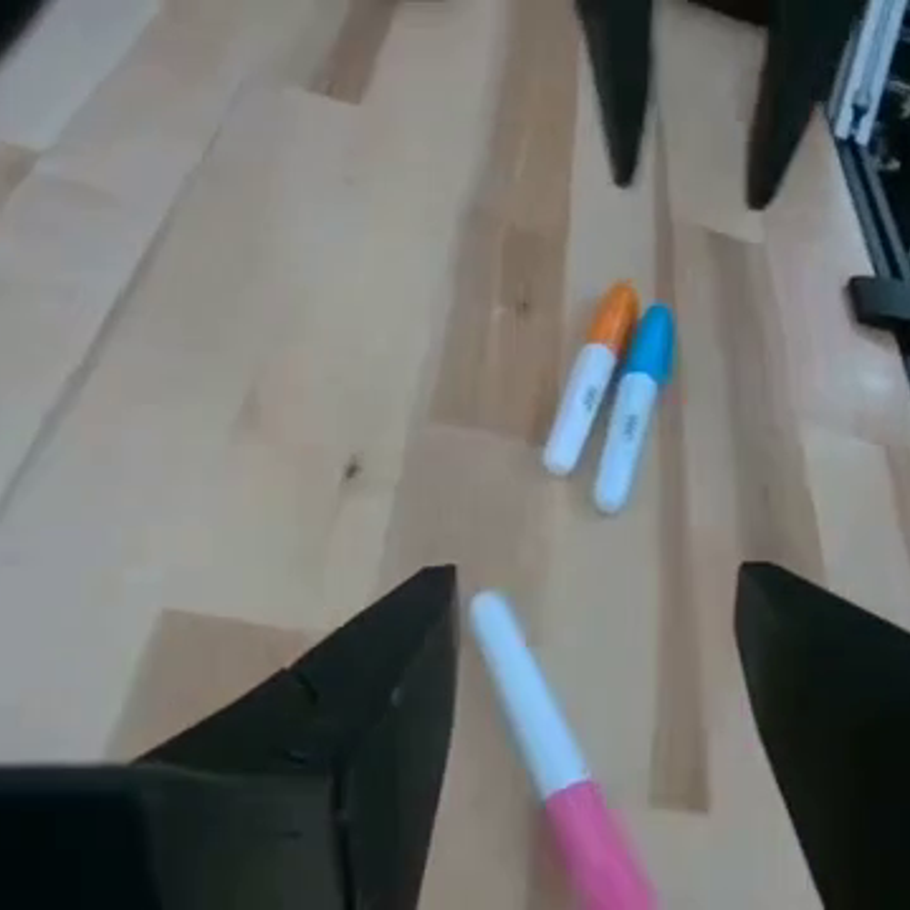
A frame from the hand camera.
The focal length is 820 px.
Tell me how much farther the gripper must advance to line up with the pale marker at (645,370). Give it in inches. 6.4 in
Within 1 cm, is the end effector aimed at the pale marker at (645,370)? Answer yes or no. No
